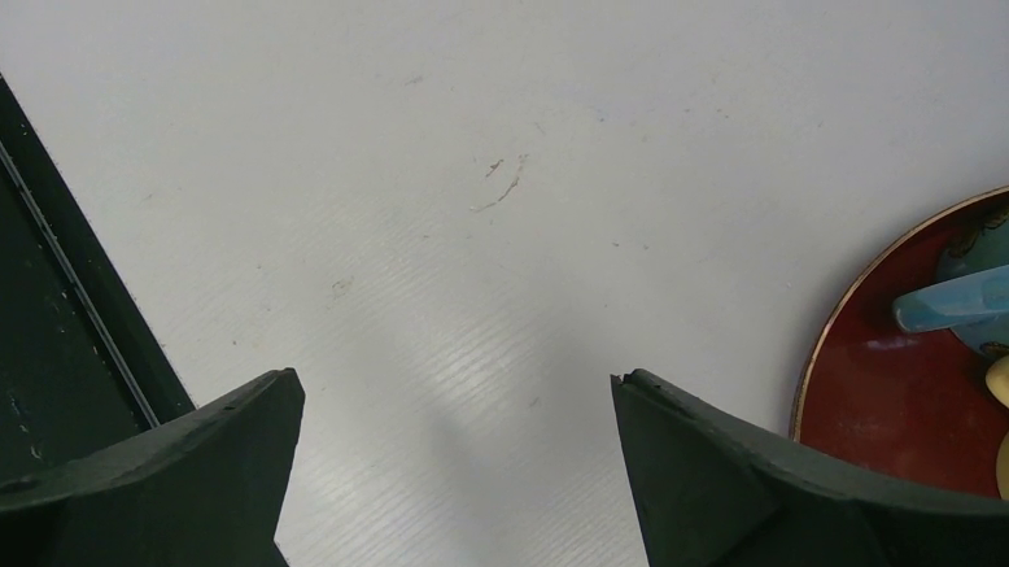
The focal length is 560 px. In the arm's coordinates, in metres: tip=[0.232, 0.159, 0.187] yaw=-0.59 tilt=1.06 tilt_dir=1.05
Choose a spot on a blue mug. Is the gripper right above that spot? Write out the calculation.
Blue mug: pixel (961, 304)
Where the gripper would land: (495, 400)
Offset right in the picture ≈ 0.202 m
Offset up in the picture ≈ 0.036 m
Picture right, in the arm's axes = (cos(yaw), sin(yaw)) = (cos(-0.59), sin(-0.59)) = (0.831, -0.556)
Picture up, in the arm's axes = (-sin(yaw), cos(yaw)) = (0.556, 0.831)
Move = offset right × picture right + offset up × picture up = 0.202 × (0.831, -0.556) + 0.036 × (0.556, 0.831) = (0.188, -0.082) m
New position = tip + move = (0.232, 0.159) + (0.188, -0.082) = (0.420, 0.077) m
Distance to move = √(0.188² + (-0.082)²) = 0.205 m
Lined up (within 0.02 m)? 0.205 ≥ 0.02, so no
